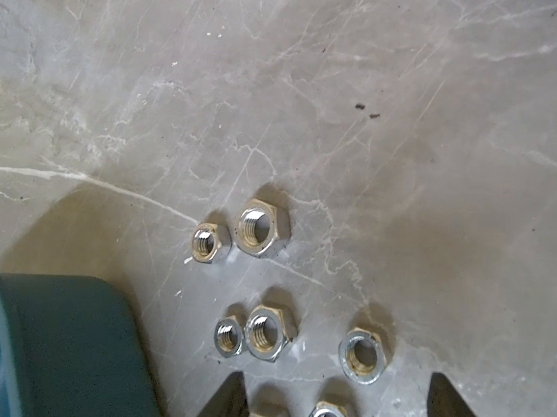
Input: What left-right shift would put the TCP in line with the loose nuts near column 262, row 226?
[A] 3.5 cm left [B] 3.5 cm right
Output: [A]
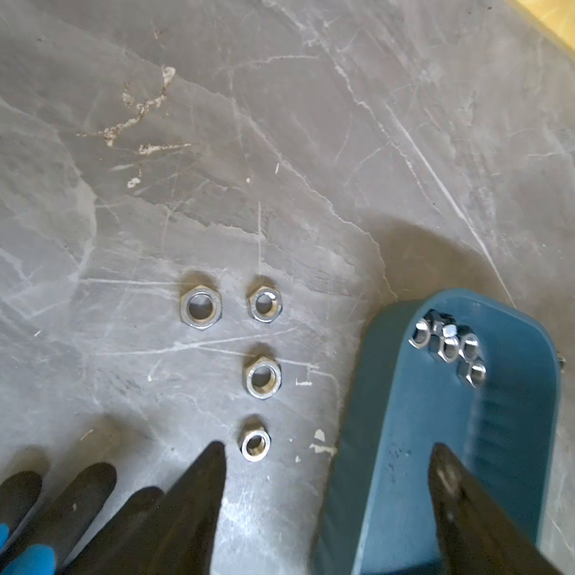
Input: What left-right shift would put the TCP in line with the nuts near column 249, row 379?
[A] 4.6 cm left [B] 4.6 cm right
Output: [A]
